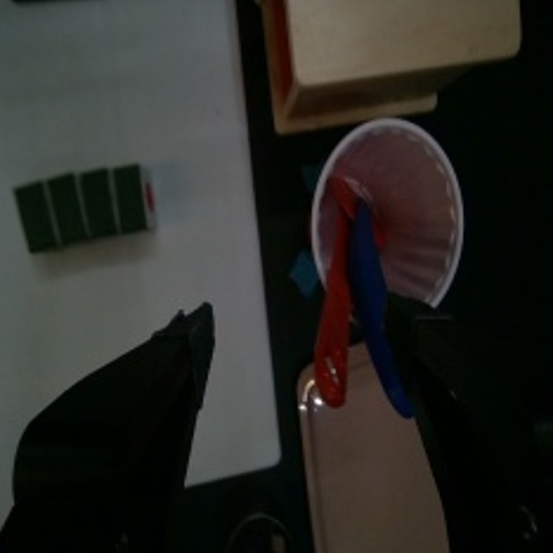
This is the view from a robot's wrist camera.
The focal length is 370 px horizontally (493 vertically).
From the lens, the spot at pixel column 391, row 114 is about 34.4cm away.
The Euclidean distance from the spot at pixel column 135, row 339 to the spot at pixel column 308, row 341 measures 15.6cm.
Seen from the camera, the spot at pixel column 76, row 102 lies at a depth of 31.2cm.
The distance from the camera to the spot at pixel column 308, row 341 is 34.8cm.
